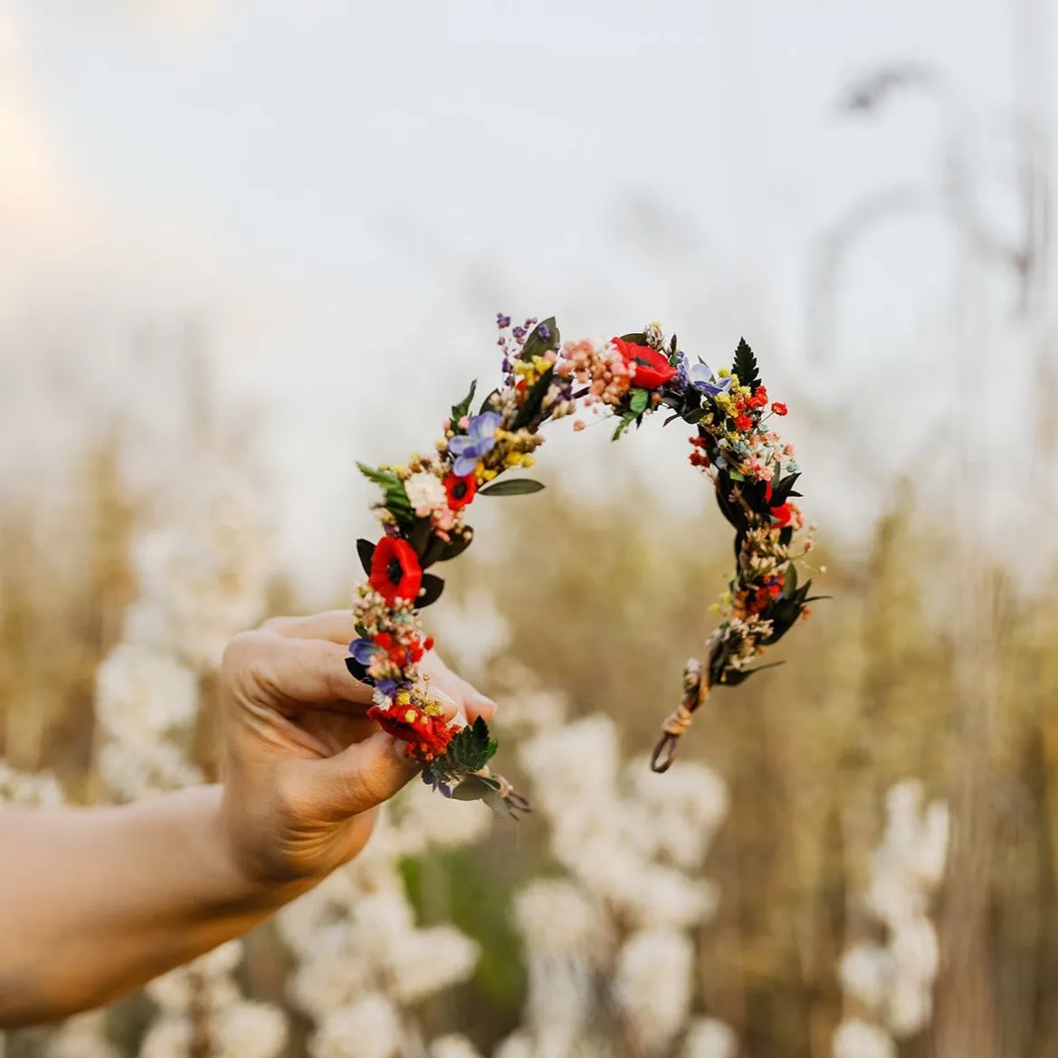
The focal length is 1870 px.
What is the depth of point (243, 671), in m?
0.793
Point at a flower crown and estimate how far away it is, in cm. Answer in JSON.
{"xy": [511, 446], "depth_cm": 69.1}
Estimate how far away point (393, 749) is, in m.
0.729
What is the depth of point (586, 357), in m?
0.714
